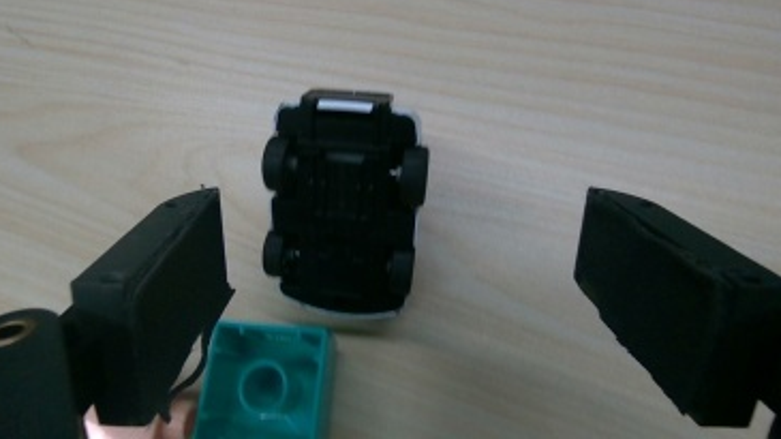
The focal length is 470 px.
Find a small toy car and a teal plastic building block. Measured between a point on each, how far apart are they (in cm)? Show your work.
Small toy car: pixel (343, 208), depth ≈ 12.7 cm
Teal plastic building block: pixel (266, 384), depth ≈ 12.6 cm
Offset in the image plane ≈ 5.2 cm
Depth offset = 12.7 - 12.6 = 0.1 cm
Distance = √(offset in the image plane² + depth offset²) = √(5.2² + 0.1²) = 5.2 cm
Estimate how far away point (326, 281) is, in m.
0.135
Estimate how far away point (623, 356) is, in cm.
13.4
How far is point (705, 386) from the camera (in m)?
0.066
